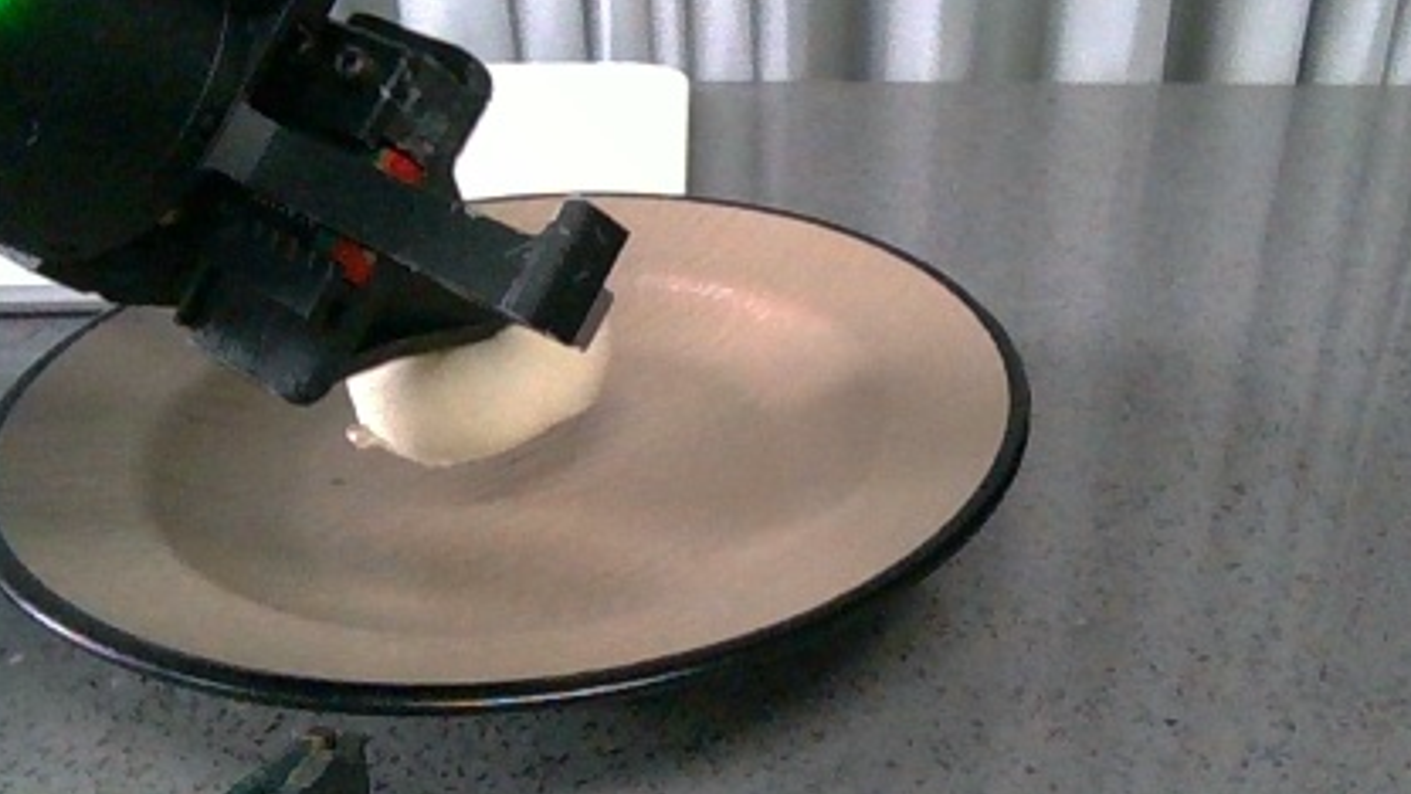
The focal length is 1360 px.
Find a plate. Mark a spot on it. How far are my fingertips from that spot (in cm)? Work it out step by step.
Where the fingertips would meet: pixel (883, 771), depth ≈ 10.0 cm
Plate: pixel (802, 432), depth ≈ 32.6 cm
Forward = object depth - fingertip depth = 32.6 - 10.0 = 22.6 cm
Right of the fingertips ≈ -0.2 cm
Down from the fingertips ≈ -3.1 cm
Distance = √(forward² + right² + down²) = √(22.6² + (-0.2)² + (-3.1)²) = 22.8 cm
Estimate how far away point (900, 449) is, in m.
0.294
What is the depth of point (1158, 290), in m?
0.475
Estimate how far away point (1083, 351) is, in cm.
42.9
